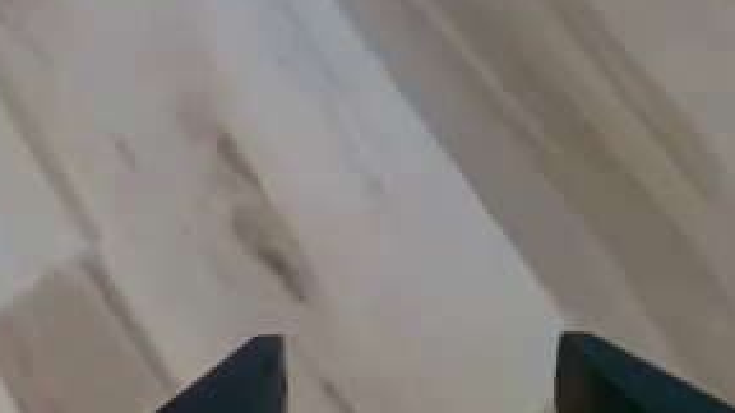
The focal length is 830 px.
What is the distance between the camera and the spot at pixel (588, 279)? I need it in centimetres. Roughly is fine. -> 20 cm or so.
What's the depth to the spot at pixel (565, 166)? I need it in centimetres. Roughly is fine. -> Close to 21 cm.
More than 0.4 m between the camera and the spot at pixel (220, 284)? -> No
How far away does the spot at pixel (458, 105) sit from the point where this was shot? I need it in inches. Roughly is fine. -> It's 9 in away.
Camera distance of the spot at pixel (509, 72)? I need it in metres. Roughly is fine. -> I'd say 0.22 m.
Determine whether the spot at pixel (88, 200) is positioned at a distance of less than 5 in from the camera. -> No
